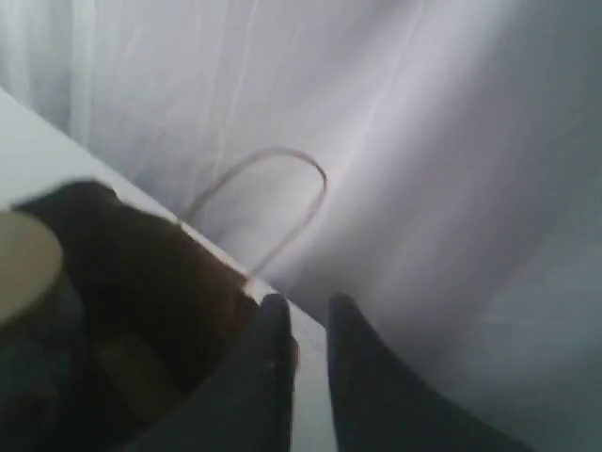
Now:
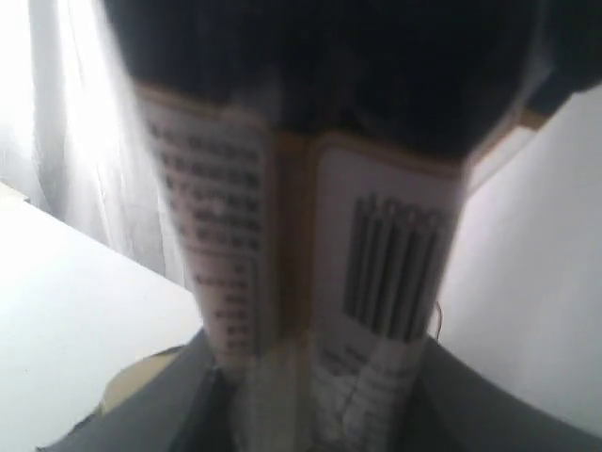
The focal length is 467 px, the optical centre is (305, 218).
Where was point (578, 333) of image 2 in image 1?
[454, 239]
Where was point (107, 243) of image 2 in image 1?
[6, 86]
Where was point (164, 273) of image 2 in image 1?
[67, 129]
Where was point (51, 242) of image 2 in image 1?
out of view
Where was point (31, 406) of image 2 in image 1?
out of view
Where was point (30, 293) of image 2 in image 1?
out of view
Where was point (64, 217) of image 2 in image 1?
out of view
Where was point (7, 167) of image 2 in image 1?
out of view
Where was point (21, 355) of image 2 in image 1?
out of view
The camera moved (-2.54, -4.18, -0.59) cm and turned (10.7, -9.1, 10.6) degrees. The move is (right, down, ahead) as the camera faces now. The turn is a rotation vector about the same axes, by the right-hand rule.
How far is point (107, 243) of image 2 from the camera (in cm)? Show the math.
In image 1: (6, 86)
Lens distortion: small
Corrected for the turn = (6, 86) rotated by (-10.7, 9.1, -10.6) degrees = (98, 227)
Shift in y = 227 - 243 = -16 px
Pixels from centre = 227 - 218 = 9 px
Depth = (focal length · move down - pixels from centre · move ahead) / shift = (467 · (-4.18) - 9 · (-0.59)) / (-16) = (-1952.06 - (-5.31)) / (-16) = -1946.75 / (-16) = 121.7 cm
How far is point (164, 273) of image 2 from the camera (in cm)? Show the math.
In image 1: (67, 129)
Lens distortion: small
Corrected for the turn = (67, 129) rotated by (-10.7, 9.1, -10.6) degrees = (152, 255)
Shift in y = 255 - 273 = -18 px
Pixels from centre = 255 - 218 = 37 px
Depth = (focal length · move down - pixels from centre · move ahead) / shift = (467 · (-4.18) - 37 · (-0.59)) / (-18) = (-1952.06 - (-21.83)) / (-18) = -1930.23 / (-18) = 107.2 cm
